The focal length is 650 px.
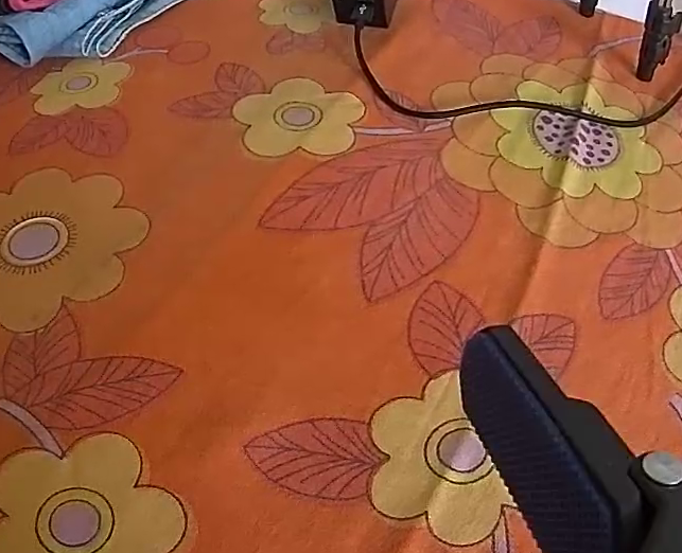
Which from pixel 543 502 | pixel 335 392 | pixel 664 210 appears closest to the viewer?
pixel 543 502

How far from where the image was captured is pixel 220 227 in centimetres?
29.9

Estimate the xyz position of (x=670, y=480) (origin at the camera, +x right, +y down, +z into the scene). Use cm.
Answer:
(4.6, 3.0, 8.0)

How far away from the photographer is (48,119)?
354mm

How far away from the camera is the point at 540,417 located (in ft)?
0.31

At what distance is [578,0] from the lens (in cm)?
47.0

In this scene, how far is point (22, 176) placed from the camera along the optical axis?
0.32 m

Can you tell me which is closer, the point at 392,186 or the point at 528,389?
the point at 528,389

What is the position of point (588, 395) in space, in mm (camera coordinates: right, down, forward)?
(99, 50, 245)

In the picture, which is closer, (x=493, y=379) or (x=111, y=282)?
(x=493, y=379)

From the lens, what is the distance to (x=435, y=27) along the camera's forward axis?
43.2 cm

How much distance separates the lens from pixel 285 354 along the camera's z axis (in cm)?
25.4

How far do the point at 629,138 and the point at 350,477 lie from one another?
10.09 inches

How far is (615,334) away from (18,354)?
24.8 cm

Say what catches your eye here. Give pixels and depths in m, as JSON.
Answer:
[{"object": "table", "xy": [301, 239], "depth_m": 0.295}]

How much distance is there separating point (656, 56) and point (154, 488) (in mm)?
374

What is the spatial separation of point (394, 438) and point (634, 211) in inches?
6.98

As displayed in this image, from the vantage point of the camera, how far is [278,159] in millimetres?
331
